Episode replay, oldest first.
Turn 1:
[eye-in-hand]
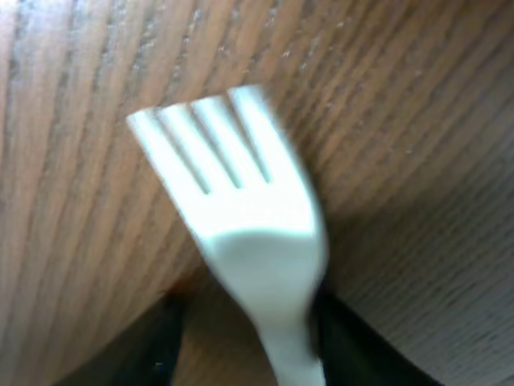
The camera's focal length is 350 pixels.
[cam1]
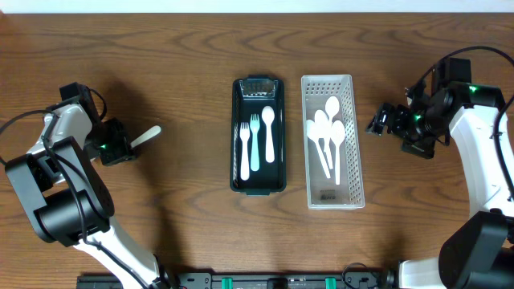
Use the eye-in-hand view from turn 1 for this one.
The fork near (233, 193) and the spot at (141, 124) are 2.2 centimetres apart.
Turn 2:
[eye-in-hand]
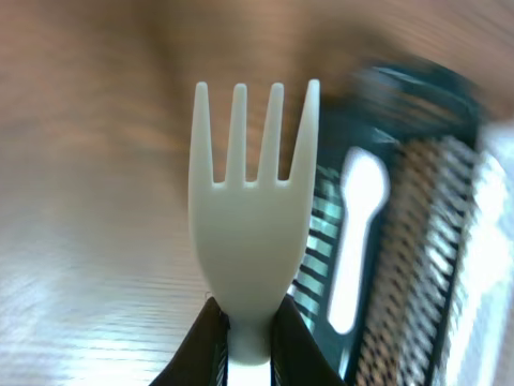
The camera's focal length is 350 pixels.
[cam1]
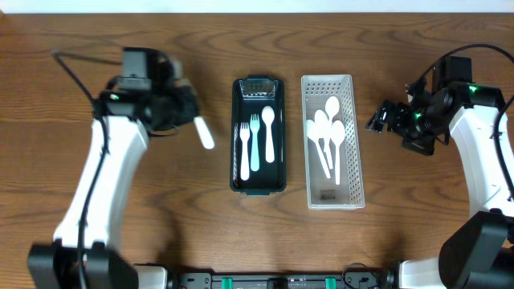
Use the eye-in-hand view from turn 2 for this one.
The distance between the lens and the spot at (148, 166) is 24.5 centimetres.
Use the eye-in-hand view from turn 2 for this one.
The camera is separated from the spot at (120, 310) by 24.3 centimetres.
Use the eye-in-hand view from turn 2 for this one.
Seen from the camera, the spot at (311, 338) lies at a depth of 6.9 centimetres.
